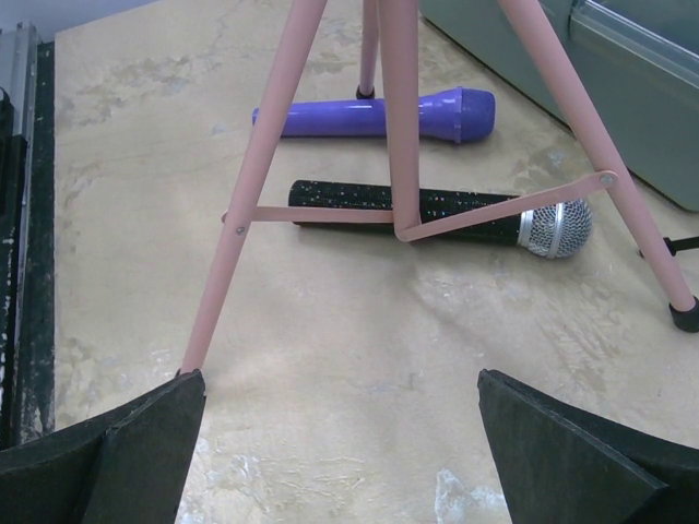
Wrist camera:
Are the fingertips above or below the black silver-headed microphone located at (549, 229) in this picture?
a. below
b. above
a.
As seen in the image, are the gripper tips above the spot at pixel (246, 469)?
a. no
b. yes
b.
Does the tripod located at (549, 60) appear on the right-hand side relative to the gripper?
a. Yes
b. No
a.
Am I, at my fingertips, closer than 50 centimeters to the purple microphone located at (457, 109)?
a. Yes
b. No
a.
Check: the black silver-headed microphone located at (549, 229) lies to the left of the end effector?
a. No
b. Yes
a.
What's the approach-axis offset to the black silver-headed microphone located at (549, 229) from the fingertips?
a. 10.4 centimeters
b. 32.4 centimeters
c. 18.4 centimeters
c.
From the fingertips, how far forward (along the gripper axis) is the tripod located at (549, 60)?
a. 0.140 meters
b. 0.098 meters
a.
